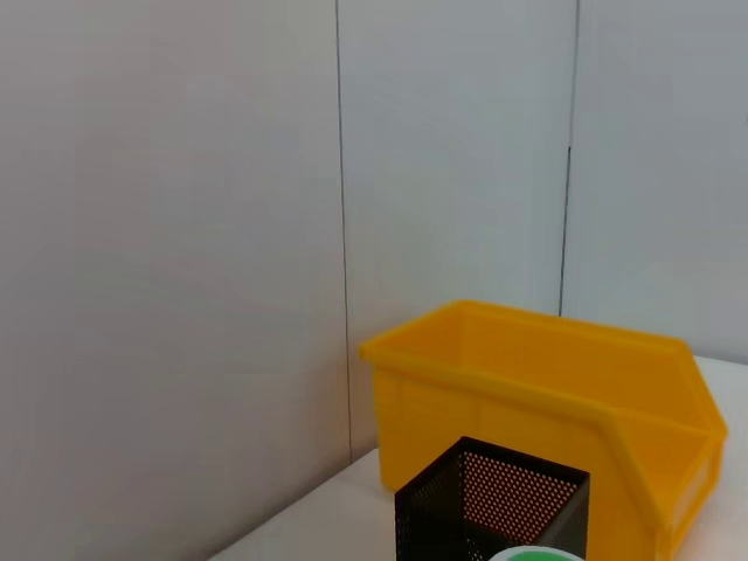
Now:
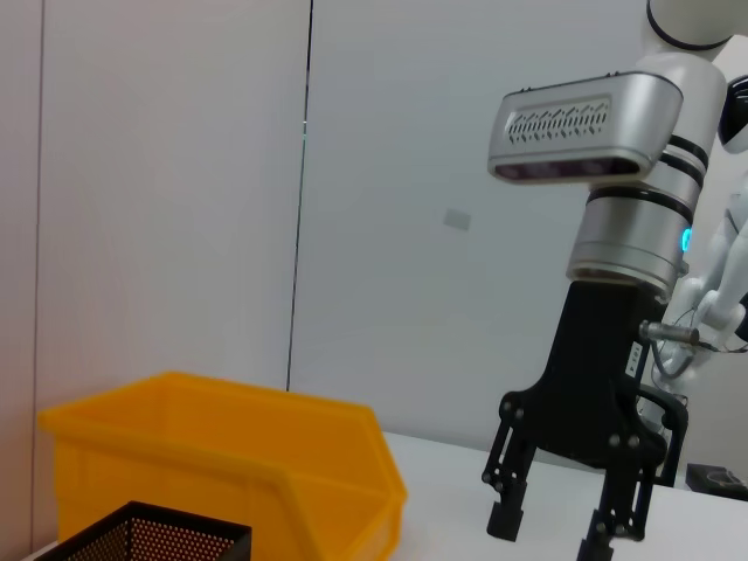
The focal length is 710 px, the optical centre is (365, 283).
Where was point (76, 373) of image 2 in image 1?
[378, 304]
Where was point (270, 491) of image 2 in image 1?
[593, 431]
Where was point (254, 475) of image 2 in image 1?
[575, 414]
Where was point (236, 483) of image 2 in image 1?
[555, 420]
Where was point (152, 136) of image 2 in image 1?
[432, 64]
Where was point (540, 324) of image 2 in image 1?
out of view
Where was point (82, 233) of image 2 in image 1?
[376, 171]
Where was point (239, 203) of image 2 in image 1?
[512, 121]
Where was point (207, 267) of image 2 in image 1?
[484, 191]
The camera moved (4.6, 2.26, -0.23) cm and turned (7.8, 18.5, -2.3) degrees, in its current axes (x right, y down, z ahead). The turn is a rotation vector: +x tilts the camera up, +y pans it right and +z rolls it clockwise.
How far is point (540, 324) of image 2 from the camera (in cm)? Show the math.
Match in image 1: out of view, so can't triangulate
Estimated depth ≈ 80.4 cm
